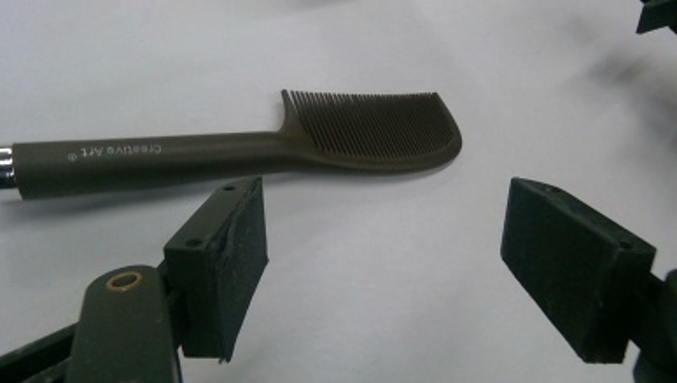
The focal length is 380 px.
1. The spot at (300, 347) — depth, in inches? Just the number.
5.7
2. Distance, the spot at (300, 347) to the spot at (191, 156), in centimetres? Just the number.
8.4
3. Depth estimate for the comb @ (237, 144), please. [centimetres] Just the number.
15.6
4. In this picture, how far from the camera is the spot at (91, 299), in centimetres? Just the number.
6.4
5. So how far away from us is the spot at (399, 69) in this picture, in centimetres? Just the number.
24.0
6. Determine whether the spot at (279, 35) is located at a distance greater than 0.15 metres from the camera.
Yes
